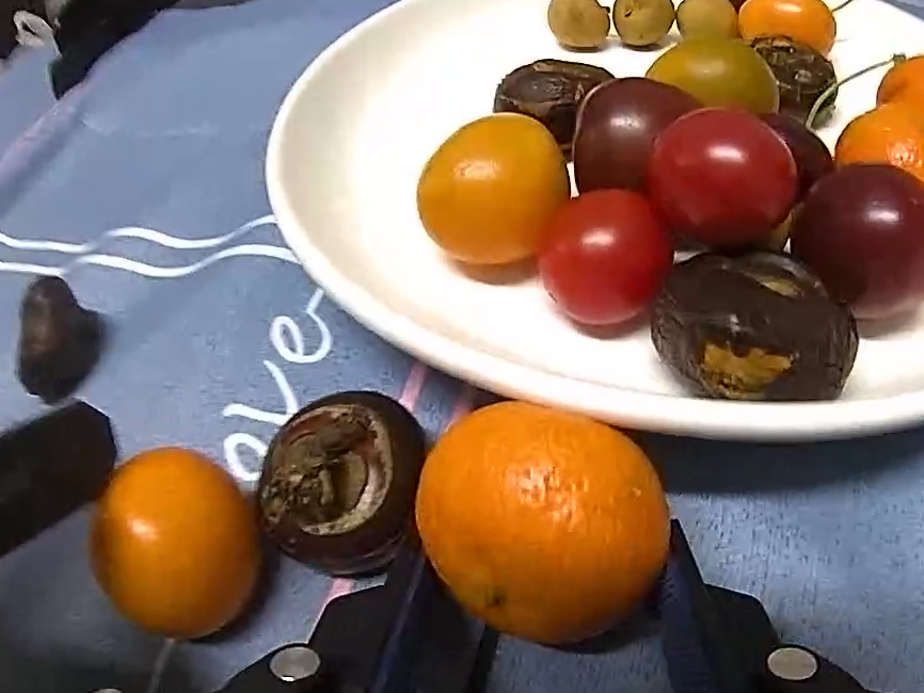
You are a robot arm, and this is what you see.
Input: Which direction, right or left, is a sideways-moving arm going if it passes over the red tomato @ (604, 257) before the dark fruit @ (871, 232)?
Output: Right
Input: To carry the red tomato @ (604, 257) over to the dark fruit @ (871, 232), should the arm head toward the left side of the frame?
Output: No
